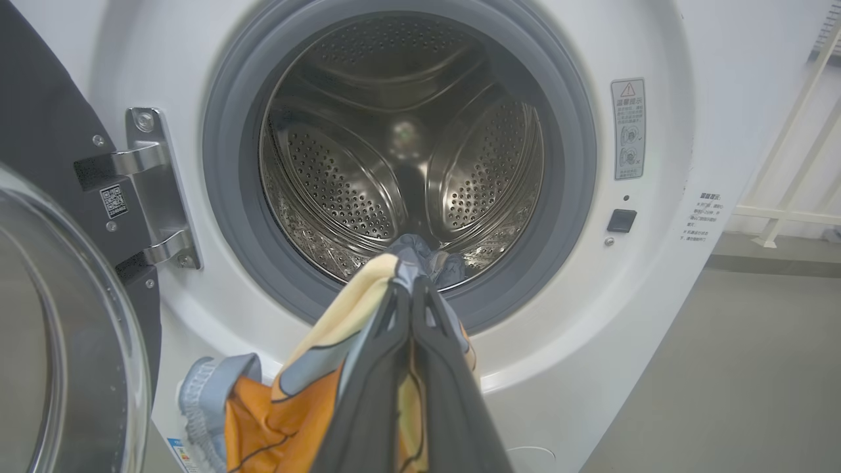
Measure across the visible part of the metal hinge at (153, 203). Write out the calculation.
True size: about 11.9 cm
Edges: (130, 108), (168, 259)
Apparent size = sqrt((168 - 130)^2 + (259 - 108)^2) = 156 px
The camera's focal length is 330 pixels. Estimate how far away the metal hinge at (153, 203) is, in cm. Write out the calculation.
Depth = focal length * true size / apparent size = 330 * 11.9 / 156 = 25.2 cm
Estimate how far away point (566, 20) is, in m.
0.225
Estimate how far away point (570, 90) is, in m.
0.249
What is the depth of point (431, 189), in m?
0.610
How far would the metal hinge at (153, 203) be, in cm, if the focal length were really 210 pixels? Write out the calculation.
Depth = focal length * true size / apparent size = 210 * 11.9 / 156 = 16.0 cm
